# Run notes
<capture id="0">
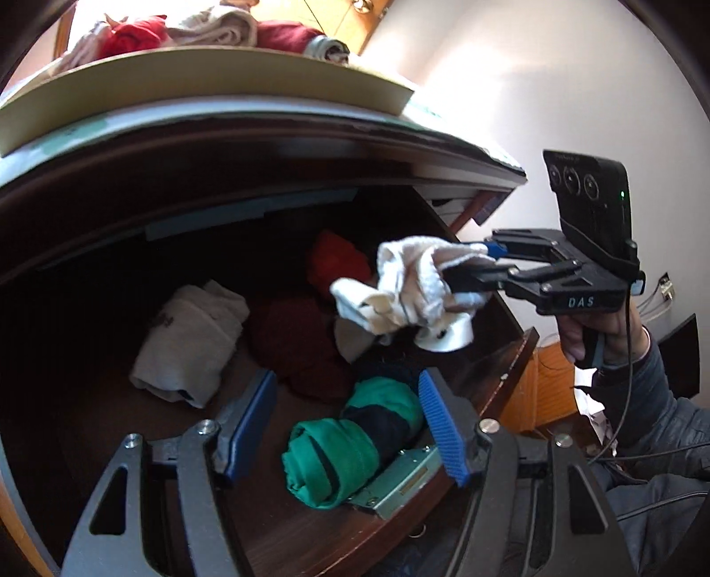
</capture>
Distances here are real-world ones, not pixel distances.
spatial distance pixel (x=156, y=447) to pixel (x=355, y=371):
15.6 centimetres.
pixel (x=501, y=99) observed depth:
62.1 centimetres.
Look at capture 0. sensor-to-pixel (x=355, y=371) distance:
20.3 centimetres.
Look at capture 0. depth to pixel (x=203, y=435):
6.7 centimetres.
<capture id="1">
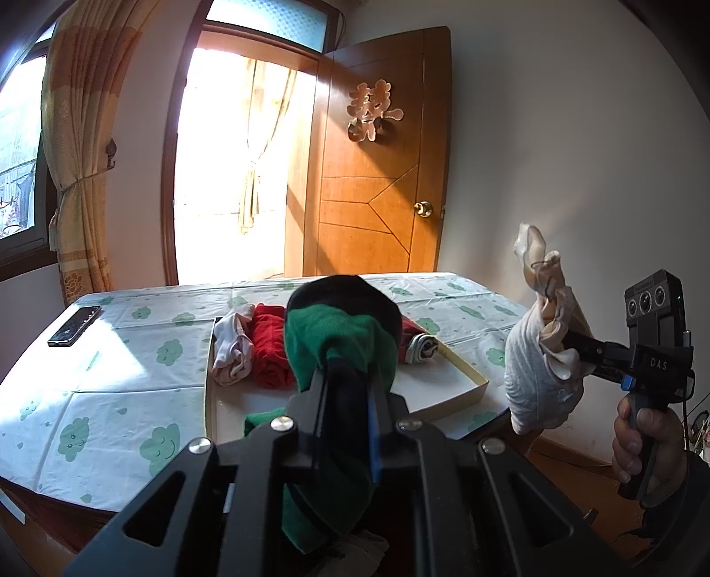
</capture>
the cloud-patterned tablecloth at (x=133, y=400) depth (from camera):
22.8 centimetres.
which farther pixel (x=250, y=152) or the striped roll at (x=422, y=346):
Pixel (x=250, y=152).
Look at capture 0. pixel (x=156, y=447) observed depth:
6.2 centimetres.
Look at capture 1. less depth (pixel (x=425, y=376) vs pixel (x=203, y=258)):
Pixel (x=425, y=376).
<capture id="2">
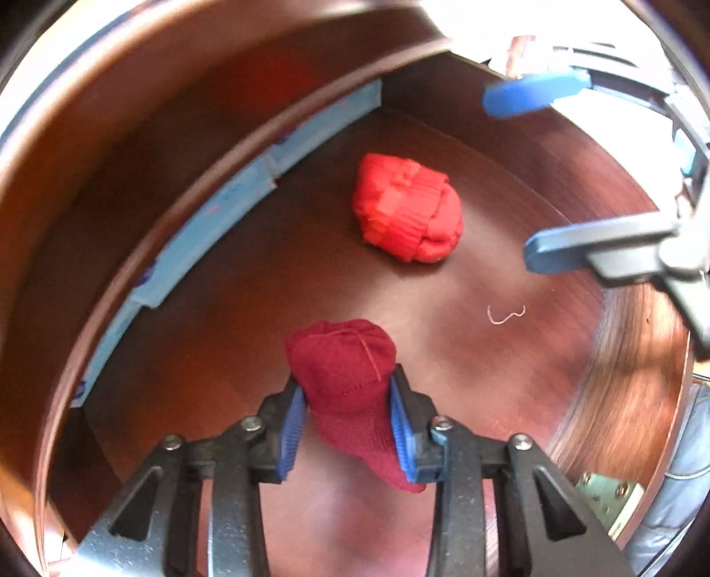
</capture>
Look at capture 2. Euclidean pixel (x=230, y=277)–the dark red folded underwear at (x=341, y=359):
11.5 centimetres.
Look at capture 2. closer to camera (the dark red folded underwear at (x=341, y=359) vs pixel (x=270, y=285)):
The dark red folded underwear at (x=341, y=359).
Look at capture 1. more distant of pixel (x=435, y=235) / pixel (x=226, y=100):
Pixel (x=226, y=100).
